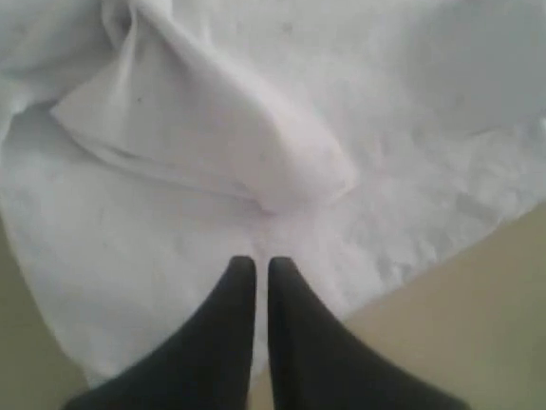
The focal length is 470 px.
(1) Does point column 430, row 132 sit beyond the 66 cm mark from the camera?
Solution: no
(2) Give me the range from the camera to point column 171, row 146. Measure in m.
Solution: 0.224 m
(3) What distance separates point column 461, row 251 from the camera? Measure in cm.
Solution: 33.1 cm
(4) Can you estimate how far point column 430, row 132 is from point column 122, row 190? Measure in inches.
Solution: 7.8 in
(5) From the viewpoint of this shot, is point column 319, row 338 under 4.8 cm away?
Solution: no
